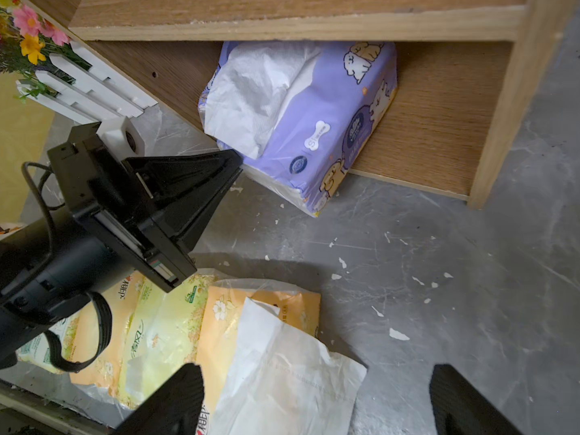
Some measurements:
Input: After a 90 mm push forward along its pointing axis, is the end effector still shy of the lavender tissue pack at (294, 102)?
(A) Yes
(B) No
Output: A
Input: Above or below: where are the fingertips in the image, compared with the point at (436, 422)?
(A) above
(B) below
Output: A
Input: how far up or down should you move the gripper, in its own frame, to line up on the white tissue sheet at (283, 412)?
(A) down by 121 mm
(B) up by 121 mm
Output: A
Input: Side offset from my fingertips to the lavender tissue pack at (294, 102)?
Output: Left by 16 mm.
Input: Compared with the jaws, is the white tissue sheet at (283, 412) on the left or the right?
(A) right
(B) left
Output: B
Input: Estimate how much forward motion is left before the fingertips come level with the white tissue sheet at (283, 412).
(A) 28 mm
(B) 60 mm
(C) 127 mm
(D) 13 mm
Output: B
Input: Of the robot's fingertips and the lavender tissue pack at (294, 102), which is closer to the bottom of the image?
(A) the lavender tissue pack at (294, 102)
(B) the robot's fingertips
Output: B
